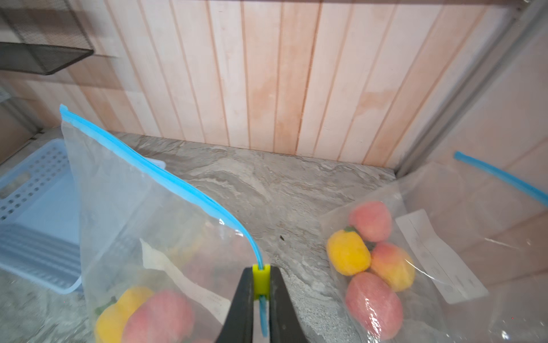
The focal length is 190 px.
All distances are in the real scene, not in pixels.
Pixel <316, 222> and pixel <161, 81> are 20.0 inches apart.
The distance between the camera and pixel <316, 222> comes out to 17.1 inches.
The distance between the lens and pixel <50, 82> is 22.3 inches.
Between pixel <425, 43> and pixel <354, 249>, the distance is 13.6 inches.
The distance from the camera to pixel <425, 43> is 12.7 inches.
